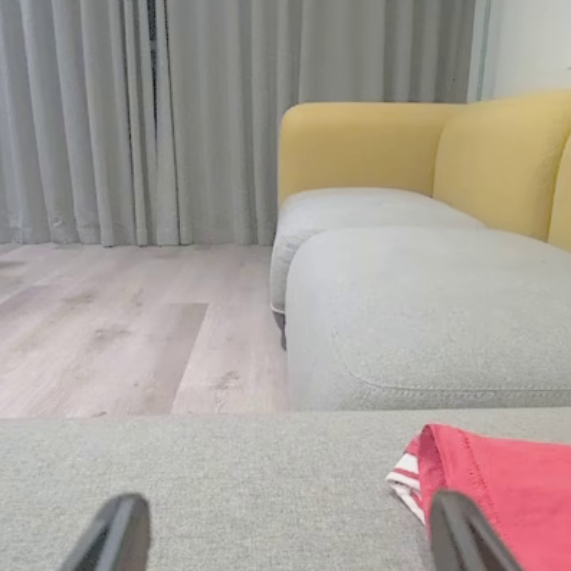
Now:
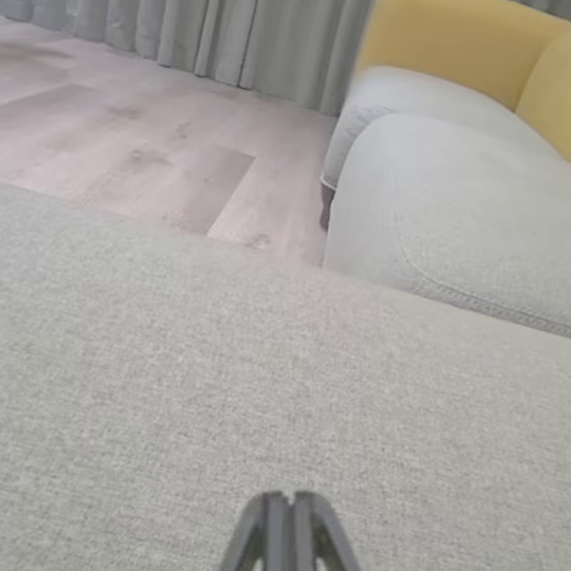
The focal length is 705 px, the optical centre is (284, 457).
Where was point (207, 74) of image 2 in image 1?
[149, 242]
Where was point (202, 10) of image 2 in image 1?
[129, 189]
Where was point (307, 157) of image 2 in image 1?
[256, 289]
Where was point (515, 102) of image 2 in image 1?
[430, 187]
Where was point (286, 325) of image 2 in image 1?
[222, 488]
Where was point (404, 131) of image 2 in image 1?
[330, 248]
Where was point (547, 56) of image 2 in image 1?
[445, 139]
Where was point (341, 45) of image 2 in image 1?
[261, 182]
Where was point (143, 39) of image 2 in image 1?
[84, 229]
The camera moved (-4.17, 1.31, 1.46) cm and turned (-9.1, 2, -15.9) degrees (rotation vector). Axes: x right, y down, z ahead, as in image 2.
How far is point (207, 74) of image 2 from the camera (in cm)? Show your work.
In image 1: (149, 242)
Lens distortion: small
Without the rotation = (149, 242) rotated by (9.1, -2, 15.9) degrees = (199, 76)
Shift in x = 199 - 207 = -8 px, too small to triangulate
Depth by eye: about 338.9 cm
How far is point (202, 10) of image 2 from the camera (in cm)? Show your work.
In image 1: (129, 189)
Lens distortion: too large to triangulate
Depth by eye: about 324.8 cm
